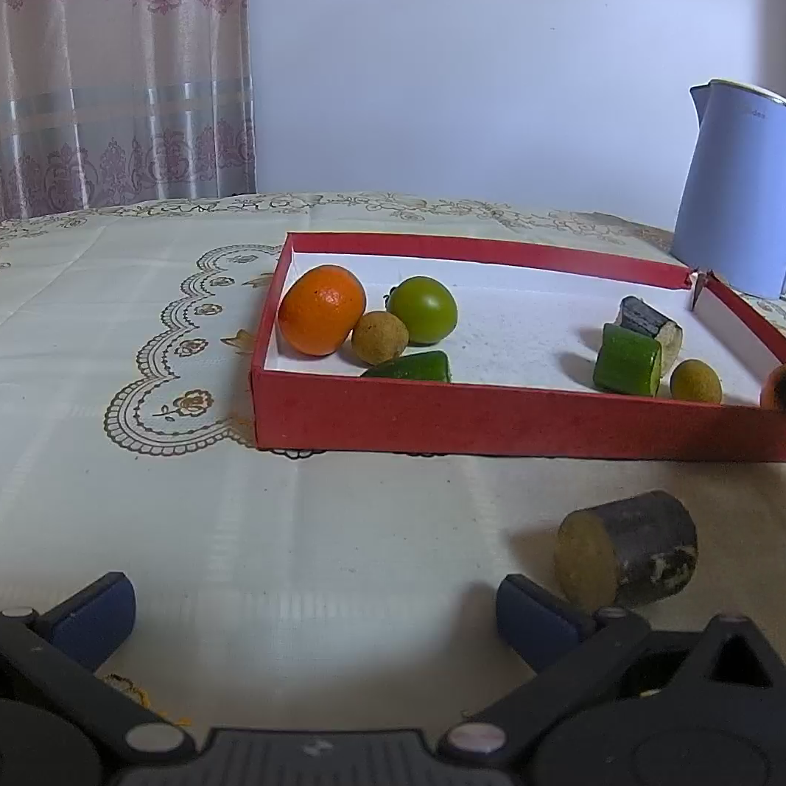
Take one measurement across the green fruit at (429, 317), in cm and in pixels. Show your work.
True size ~ 3.6 cm
Edge pixels: (405, 280), (443, 339)
Size in pixels = sqrt((443 - 405)**2 + (339 - 280)**2) = 70 px
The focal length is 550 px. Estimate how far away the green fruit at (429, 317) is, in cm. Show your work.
Distance from the camera = focal length * true size / size in pixels = 550 * 3.6 / 70 = 28.3 cm
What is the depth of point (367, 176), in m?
1.154
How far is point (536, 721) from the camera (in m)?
0.063
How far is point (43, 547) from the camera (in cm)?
16.9
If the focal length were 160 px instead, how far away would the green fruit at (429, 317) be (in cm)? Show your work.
Distance from the camera = focal length * true size / size in pixels = 160 * 3.6 / 70 = 8.2 cm
